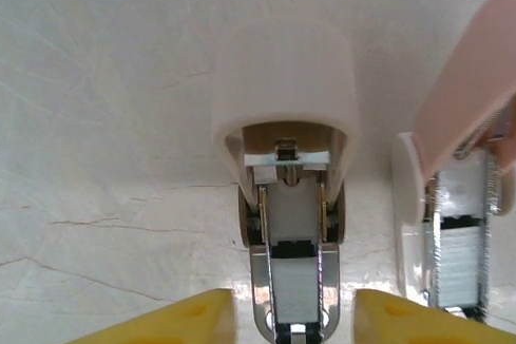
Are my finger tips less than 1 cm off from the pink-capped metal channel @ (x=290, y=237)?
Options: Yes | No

No

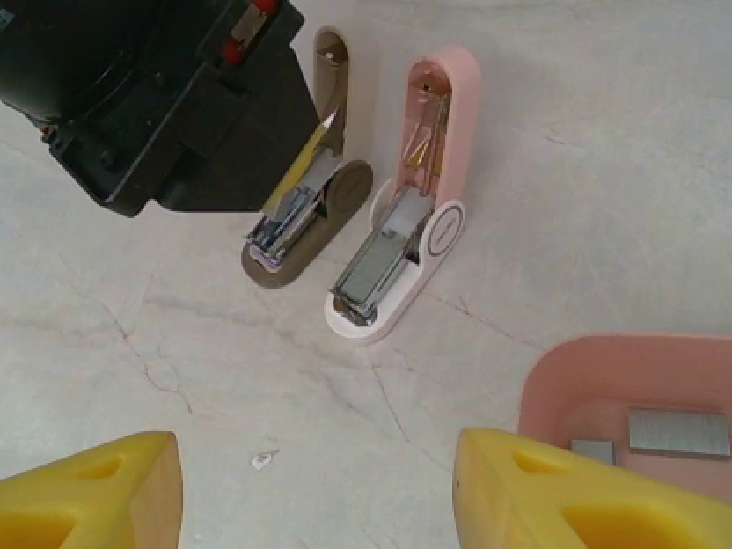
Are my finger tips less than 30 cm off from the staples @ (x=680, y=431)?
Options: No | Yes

Yes

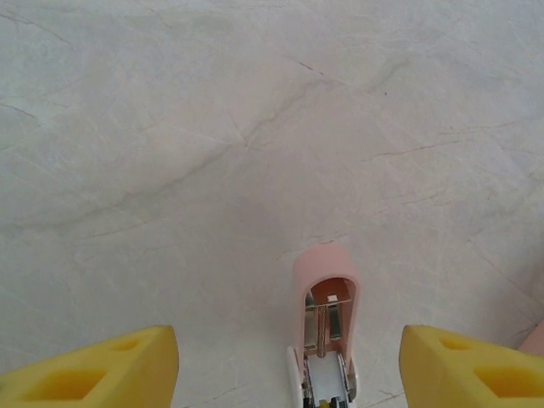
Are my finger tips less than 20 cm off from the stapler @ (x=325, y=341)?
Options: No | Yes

Yes

